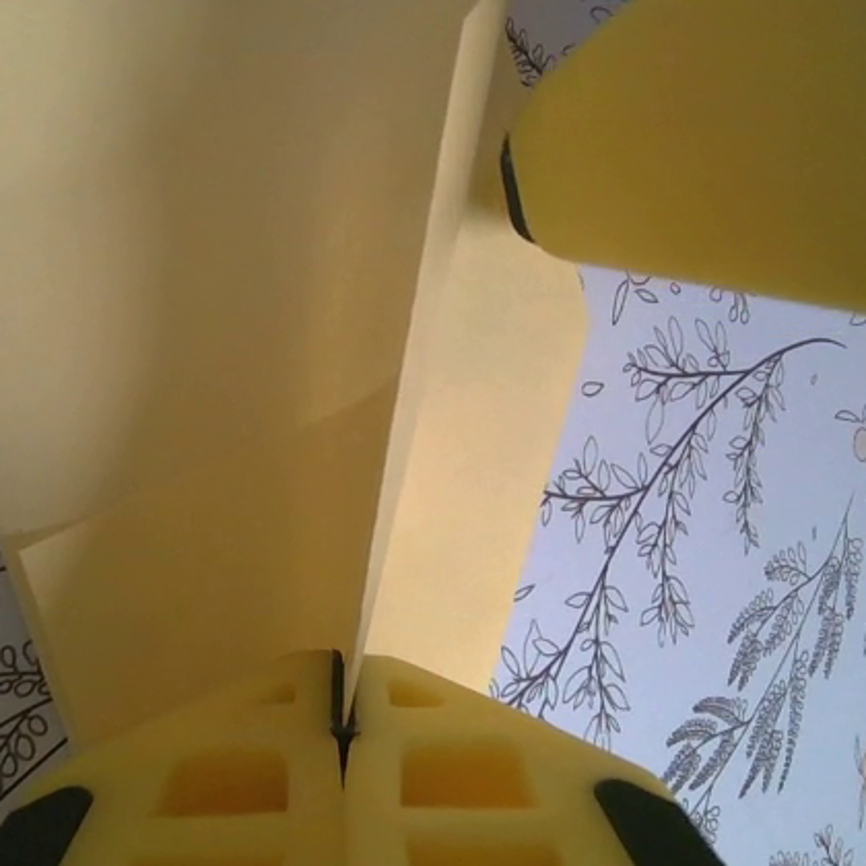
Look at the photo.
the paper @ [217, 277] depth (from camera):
10.0 centimeters
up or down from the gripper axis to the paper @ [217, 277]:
up
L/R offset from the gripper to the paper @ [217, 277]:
1.5 centimeters to the left
